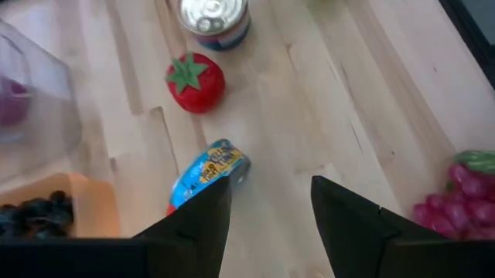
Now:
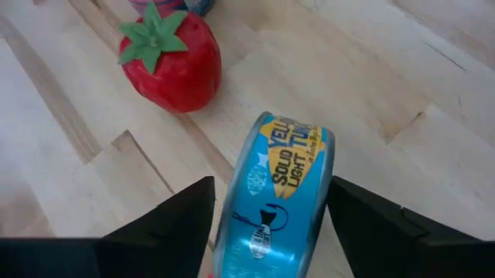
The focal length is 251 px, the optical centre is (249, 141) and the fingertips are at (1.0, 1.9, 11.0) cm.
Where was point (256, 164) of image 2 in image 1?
[198, 165]
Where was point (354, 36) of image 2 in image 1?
[313, 104]
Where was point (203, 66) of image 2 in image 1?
[207, 97]
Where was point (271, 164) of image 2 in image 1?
[203, 168]
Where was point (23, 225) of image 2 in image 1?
[93, 138]
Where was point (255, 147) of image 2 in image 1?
[201, 158]
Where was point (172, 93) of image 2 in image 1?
[186, 106]
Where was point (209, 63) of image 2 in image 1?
[211, 96]
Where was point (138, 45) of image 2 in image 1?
[177, 74]
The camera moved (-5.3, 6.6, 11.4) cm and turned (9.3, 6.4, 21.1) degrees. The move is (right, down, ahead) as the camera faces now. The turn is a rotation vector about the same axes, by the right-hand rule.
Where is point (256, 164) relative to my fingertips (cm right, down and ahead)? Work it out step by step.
In image 1: (198, 165)
Lens distortion: small
Without the rotation = (198, 165) rotated by (-9.3, -6.4, -21.1) degrees = (187, 231)
Shift in x = 187 - 256 = -69 px
Pixels from centre = 187 - 249 = -62 px
Depth = (focal length * move right - pixels from centre * move ahead) / shift = (251 * (-5.3) - (-62) * 11.4) / (-69) = (-1330.3 - (-706.8)) / (-69) = -623.5 / (-69) = 9.0 cm
Right of the camera = (x - centre x) * depth / focal length = (256 - 249) * 9.0 / 251 = 0.3 cm
Down from the camera = (y - centre y) * depth / focal length = (164 - 141) * 9.0 / 251 = 0.8 cm
Offset = (right, down, depth) - fingertips = (0.3, 0.8, 9.0) - (1.0, 1.9, 11.0) = (-0.7, -1.1, -2.0) cm
Would closing now pinch that exact spot? maybe
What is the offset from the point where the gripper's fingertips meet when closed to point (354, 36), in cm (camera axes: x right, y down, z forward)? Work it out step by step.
In image 1: (313, 104)
Lens distortion: small
Without the rotation = (313, 104) rotated by (-9.3, -6.4, -21.1) degrees = (274, 130)
Shift in y = 130 - 36 = 94 px
Pixels from centre = 130 - 141 = -11 px
Depth = (focal length * move down - pixels from centre * move ahead) / shift = (251 * 6.6 - (-11) * 11.4) / 94 = (1656.6 - (-125.4)) / 94 = 1782 / 94 = 19.0 cm
Right of the camera = (x - centre x) * depth / focal length = (354 - 249) * 19.0 / 251 = 7.9 cm
Down from the camera = (y - centre y) * depth / focal length = (36 - 141) * 19.0 / 251 = -7.9 cm
Offset = (right, down, depth) - fingertips = (7.9, -7.9, 19.0) - (1.0, 1.9, 11.0) = (6.9, -9.8, 8.0) cm
Would closing now pinch that exact spot? no
